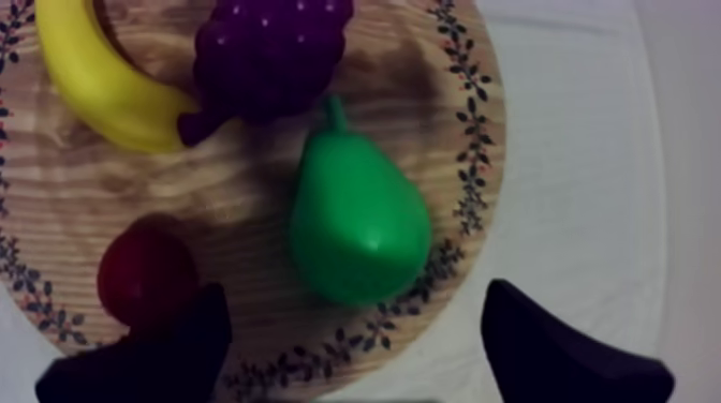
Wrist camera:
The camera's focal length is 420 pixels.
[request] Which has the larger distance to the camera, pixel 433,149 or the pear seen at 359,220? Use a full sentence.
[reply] From the camera's viewpoint, the farther of pixel 433,149 and the pear seen at 359,220 is pixel 433,149.
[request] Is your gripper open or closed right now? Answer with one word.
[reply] Open
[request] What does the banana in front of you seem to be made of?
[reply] It looks like it is made of smooth plastic.
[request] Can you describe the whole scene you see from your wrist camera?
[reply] I see toy fruit resting on a round, wood-patterned surface with a leafy vine border: a yellow banana, a purple bunch of grapes, a green pear and a round red fruit. A white surface shows around it, and my two dark gripper fingers reach in from the bottom of the view.
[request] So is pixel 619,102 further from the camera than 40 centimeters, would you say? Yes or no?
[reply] No
